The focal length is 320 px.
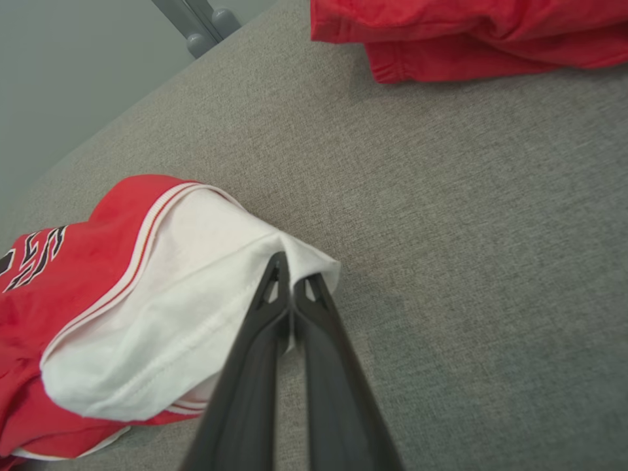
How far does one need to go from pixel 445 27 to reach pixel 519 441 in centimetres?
16.0

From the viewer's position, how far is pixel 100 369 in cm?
11.0

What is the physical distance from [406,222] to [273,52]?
0.536 feet

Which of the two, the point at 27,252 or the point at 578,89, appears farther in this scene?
the point at 27,252

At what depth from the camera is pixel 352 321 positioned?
0.153 m

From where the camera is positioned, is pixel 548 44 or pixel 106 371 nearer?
pixel 106 371

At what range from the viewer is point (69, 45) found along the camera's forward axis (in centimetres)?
48.4

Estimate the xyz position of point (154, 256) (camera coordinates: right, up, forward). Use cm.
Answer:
(-6.8, -0.9, 13.1)

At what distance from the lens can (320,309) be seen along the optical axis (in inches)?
3.09

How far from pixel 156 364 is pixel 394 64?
172 mm

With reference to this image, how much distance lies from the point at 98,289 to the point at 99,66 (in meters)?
0.568

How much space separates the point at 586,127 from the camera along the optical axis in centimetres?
14.1

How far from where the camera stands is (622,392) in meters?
0.117

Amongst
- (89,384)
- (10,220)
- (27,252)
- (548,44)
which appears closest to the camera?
(89,384)

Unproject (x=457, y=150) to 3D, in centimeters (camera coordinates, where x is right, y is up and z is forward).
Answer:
(6.7, 4.0, 15.8)

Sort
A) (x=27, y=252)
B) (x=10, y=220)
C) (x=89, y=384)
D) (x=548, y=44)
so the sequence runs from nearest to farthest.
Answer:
(x=89, y=384) → (x=548, y=44) → (x=27, y=252) → (x=10, y=220)

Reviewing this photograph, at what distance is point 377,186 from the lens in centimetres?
16.7

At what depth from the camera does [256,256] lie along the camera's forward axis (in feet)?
0.347

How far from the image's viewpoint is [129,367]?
10.9 centimetres

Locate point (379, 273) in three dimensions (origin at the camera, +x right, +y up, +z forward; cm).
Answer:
(3.0, -1.8, 15.5)

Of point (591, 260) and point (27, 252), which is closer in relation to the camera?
point (591, 260)

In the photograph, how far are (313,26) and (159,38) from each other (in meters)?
0.520

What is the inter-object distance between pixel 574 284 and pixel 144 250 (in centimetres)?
17.1
